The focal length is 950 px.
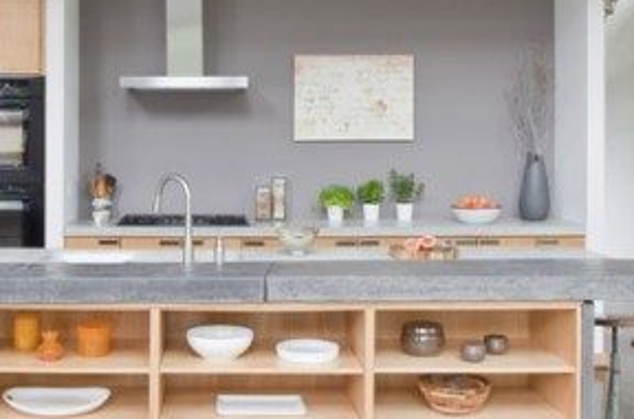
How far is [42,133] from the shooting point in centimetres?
543

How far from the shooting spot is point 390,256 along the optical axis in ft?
12.4

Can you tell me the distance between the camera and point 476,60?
6.26m

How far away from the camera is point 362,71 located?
20.3ft

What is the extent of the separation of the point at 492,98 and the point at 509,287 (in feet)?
10.5

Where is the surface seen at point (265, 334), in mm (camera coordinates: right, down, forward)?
(-194, 458, 3515)

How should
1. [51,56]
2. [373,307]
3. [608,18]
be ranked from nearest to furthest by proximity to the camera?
[373,307] → [51,56] → [608,18]

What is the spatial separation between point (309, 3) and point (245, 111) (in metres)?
0.81

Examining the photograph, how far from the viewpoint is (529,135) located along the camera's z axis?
6295 mm

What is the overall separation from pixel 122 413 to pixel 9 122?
2.71 m

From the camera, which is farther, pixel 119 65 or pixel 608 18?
pixel 608 18

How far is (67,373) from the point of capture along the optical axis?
3248mm

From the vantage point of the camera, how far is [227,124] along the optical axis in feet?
20.0

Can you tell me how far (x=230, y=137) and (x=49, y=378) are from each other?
9.44ft

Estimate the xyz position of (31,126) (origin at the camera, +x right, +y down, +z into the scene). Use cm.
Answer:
(-167, -48, 541)

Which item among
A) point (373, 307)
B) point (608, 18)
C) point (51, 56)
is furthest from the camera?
point (608, 18)

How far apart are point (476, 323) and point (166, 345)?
1.15 m

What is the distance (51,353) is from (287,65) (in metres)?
3.35

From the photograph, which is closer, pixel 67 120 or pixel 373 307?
pixel 373 307

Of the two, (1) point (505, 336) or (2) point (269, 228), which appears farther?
(2) point (269, 228)

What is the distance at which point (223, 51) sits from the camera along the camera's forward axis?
6.08 metres

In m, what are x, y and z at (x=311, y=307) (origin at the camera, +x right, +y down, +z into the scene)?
(-0.02, 0.33, 3.23)

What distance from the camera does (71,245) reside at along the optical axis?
17.5 ft
